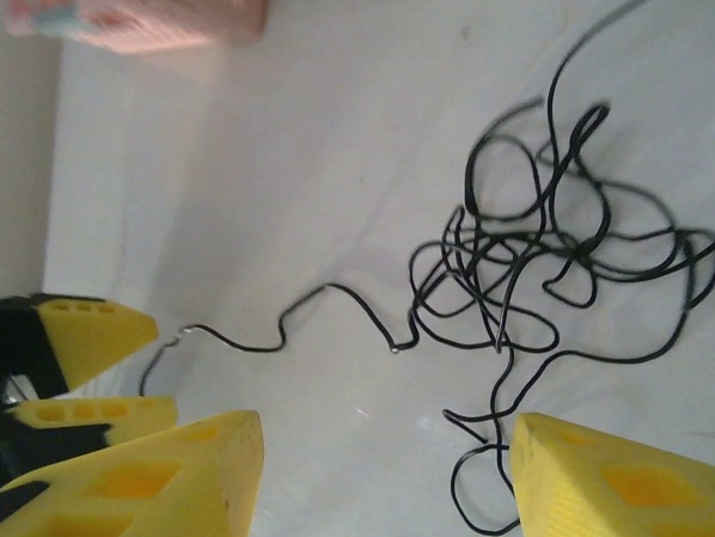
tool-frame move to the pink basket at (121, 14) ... Left: 14 centimetres, up: 8 centimetres, forward: 21 centimetres
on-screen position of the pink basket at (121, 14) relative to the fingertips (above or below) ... Above
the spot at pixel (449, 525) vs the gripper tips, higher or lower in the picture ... Lower
